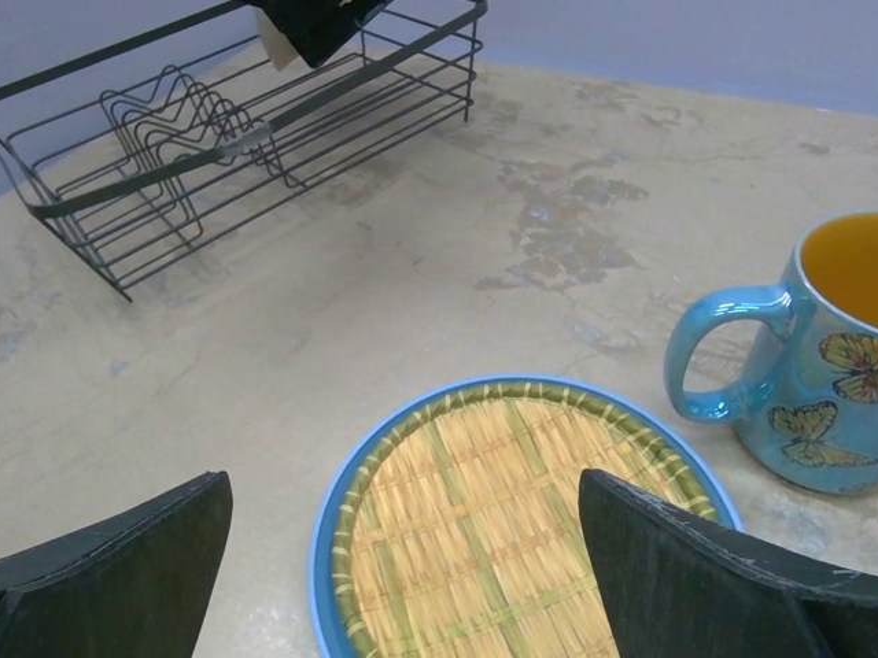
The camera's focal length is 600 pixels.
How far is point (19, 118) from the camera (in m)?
0.63
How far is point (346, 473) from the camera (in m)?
0.31
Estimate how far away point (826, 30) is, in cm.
50.2
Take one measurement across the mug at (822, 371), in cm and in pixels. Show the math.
Physical size ≈ 13.1 cm
Edges: (822, 224), (822, 491)
Apparent size = 491 − 224 = 267 px
